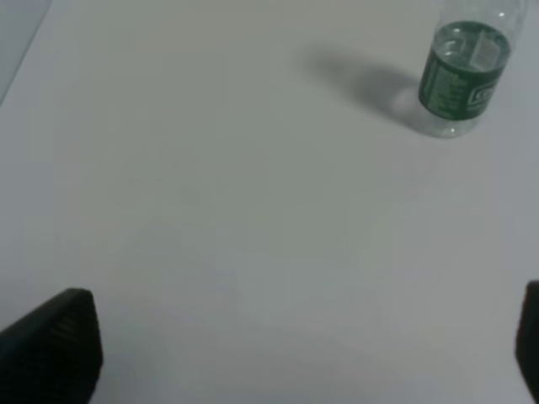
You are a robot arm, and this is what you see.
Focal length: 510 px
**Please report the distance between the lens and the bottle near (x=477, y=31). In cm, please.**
approximately 37.5 cm

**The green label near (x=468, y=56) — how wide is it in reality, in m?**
approximately 0.054 m

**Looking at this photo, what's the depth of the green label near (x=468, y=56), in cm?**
approximately 38.3 cm

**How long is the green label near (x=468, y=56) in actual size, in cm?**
approximately 8.1 cm

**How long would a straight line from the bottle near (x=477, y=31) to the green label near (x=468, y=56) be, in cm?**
approximately 1.8 cm

